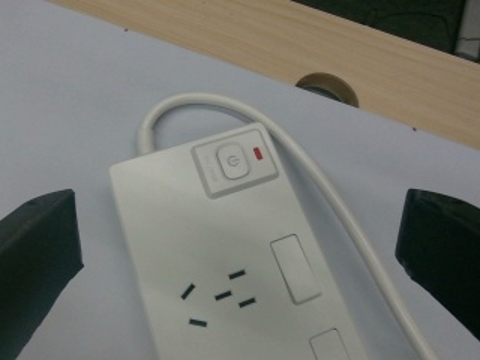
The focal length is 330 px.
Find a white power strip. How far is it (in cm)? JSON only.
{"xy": [243, 300], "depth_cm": 14.1}
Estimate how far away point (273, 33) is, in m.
0.25
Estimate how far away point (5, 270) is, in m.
0.06
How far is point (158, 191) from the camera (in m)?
0.16
